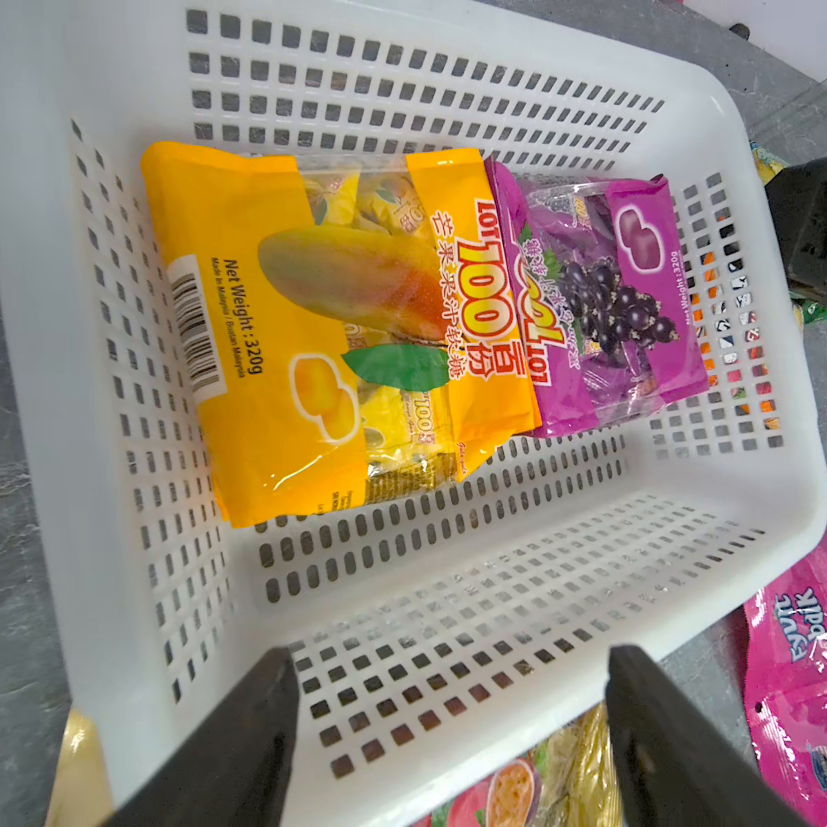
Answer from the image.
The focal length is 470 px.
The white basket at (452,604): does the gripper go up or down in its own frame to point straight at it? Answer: Down.
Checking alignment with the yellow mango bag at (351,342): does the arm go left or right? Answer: Left.
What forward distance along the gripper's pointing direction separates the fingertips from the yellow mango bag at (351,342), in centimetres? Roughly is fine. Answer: 11 centimetres.
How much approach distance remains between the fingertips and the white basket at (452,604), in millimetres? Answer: 100 millimetres.
